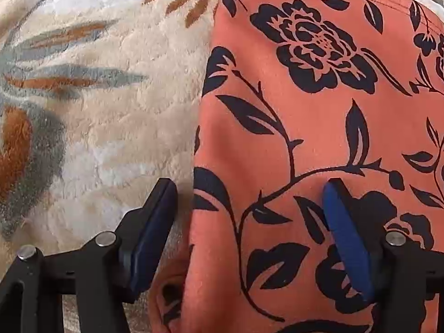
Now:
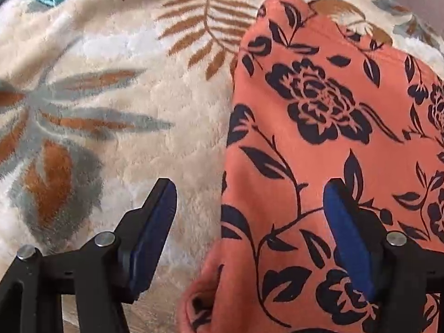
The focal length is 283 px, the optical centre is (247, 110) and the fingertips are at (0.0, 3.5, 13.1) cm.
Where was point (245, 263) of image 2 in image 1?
[224, 241]
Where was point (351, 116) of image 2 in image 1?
[352, 62]
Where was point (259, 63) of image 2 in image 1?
[243, 3]
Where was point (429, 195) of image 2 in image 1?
[442, 156]
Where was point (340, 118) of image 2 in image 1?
[339, 63]
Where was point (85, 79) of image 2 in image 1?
[52, 36]
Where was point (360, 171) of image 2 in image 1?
[365, 125]
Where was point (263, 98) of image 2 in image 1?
[247, 39]
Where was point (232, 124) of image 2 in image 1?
[209, 70]
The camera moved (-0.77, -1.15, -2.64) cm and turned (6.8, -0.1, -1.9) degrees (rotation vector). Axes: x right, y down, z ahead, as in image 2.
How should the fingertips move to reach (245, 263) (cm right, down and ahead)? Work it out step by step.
In image 1: (224, 241)
Lens distortion: large, but it mostly cancels out here
Without the rotation = (224, 241) rotated by (-6.8, 0.1, 1.9) degrees = (218, 283)
Shift in x = 218 − 245 = -27 px
Pixels from centre = 218 − 247 = -29 px
Depth = (focal length × move right − pixels from centre × move ahead) ÷ shift = (283 × (-0.77) − (-29) × (-2.64)) ÷ (-27) = (-217.91 − 76.56) ÷ (-27) = -294.47 ÷ (-27) = 10.9 cm
Right of the camera ≈ -0.1 cm
Down from the camera ≈ 6.6 cm
Offset = (right, down, depth) − fingertips = (-0.1, 6.6, 10.9) − (0.0, 3.5, 13.1) = (-0.1, 3.1, -2.2) cm
Between the fingers? no
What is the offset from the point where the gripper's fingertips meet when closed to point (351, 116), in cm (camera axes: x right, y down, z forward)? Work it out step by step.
In image 1: (352, 62)
Lens distortion: too large to triangulate
Depth ≈ 18.2 cm
Right of the camera ≈ 6.9 cm
Down from the camera ≈ 0.4 cm
Offset = (right, down, depth) − fingertips = (6.9, 0.4, 18.2) − (0.0, 3.5, 13.1) = (6.9, -3.1, 5.1) cm
Between the fingers? no
